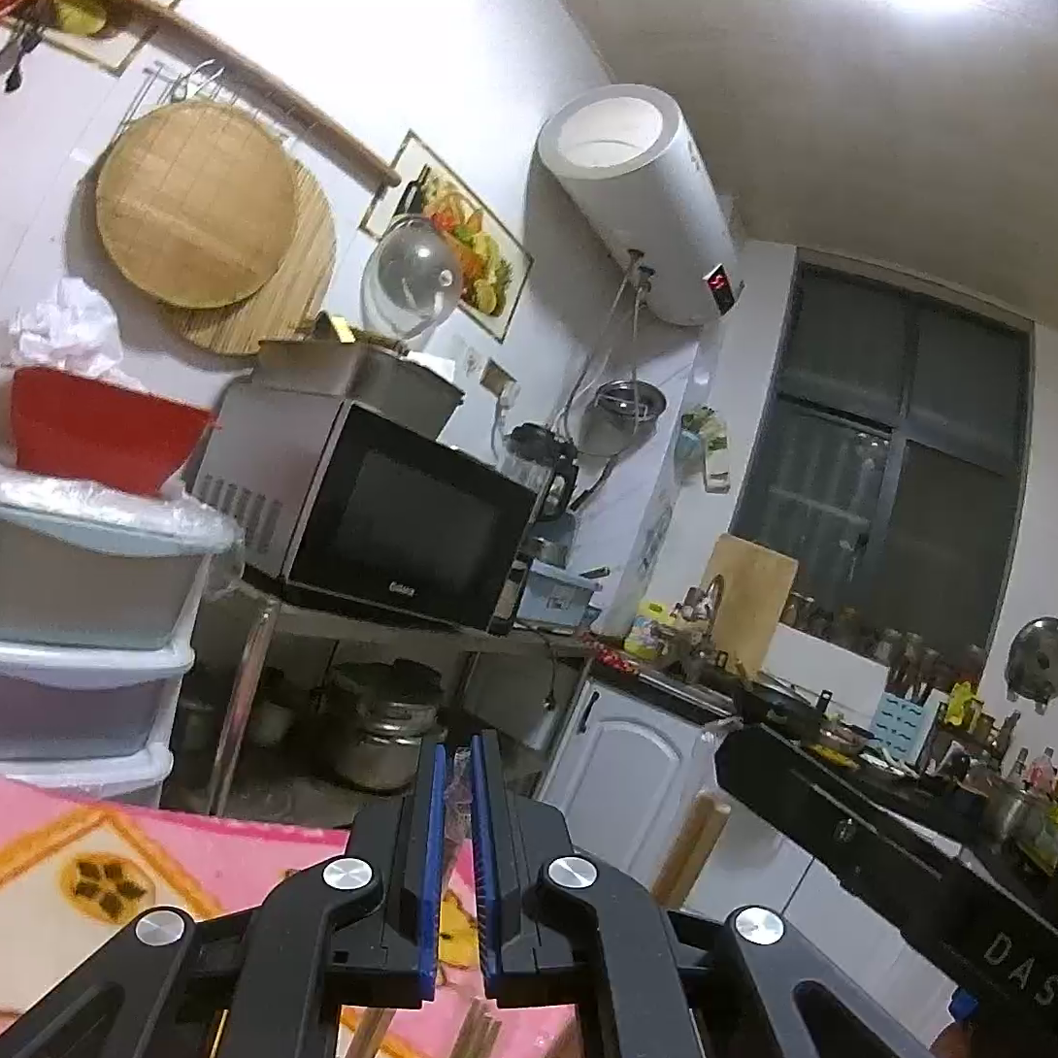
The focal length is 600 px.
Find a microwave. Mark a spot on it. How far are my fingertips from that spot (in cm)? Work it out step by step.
Where the fingertips would meet: at (445, 774), depth ≈ 13.1 cm
Microwave: at (348, 505), depth ≈ 80.1 cm
Forward = object depth - fingertip depth = 80.1 - 13.1 = 67.0 cm
Right of the fingertips ≈ -13.3 cm
Down from the fingertips ≈ -18.9 cm
Straight-line distance = sqrt(forward^2 + right^2 + down^2) = sqrt(67.0^2 + (-13.3)^2 + (-18.9)^2) = 70.9 cm
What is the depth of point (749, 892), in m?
1.402
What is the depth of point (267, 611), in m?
0.730
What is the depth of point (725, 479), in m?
2.071
